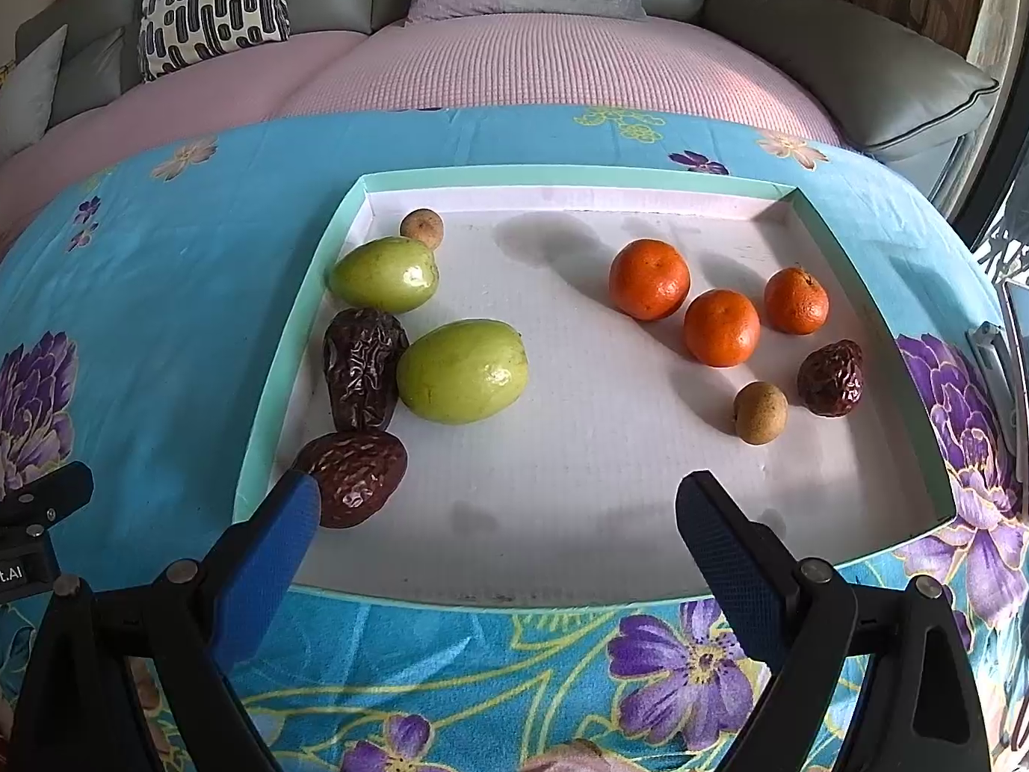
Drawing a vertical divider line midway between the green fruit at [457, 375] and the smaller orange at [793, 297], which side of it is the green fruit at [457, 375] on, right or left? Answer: Left.
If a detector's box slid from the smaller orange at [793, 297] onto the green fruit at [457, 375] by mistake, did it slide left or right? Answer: Left.
